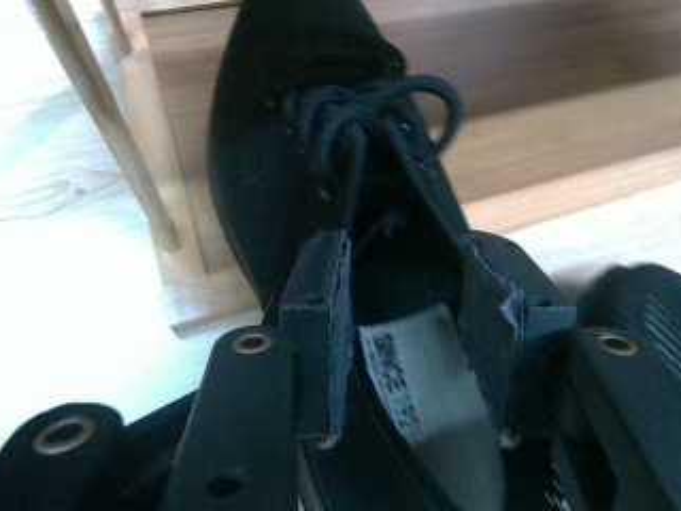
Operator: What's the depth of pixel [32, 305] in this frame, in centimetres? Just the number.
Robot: 21.6
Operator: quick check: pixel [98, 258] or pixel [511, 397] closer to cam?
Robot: pixel [511, 397]
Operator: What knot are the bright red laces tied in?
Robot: The laces aren't bright red; they are dark, and they are tied in a bow.
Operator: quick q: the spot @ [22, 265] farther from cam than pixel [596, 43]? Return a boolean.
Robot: False
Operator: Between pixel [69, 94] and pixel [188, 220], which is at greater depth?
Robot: pixel [69, 94]
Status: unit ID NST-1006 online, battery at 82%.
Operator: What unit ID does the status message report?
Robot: The status message reports unit ID NST-1006.
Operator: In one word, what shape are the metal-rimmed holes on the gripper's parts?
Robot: Round
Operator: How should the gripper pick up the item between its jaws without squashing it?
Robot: Close the jaws gently on its sides and lift it slowly, keeping it level.
